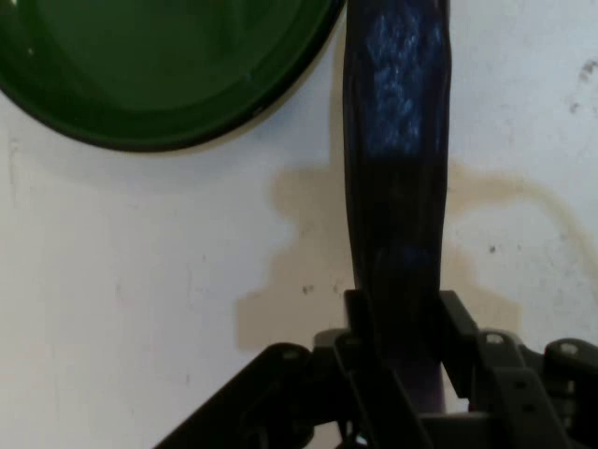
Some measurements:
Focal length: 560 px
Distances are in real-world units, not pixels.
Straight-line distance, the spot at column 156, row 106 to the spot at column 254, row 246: 3.5 in.
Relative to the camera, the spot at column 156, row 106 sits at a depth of 11.7 in.
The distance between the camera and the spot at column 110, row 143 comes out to 11.3 in.
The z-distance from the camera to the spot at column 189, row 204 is 12.0 in.
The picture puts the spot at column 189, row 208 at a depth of 12.1 in.
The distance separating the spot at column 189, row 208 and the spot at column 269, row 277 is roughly 2.3 in.
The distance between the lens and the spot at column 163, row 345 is 12.6 in.
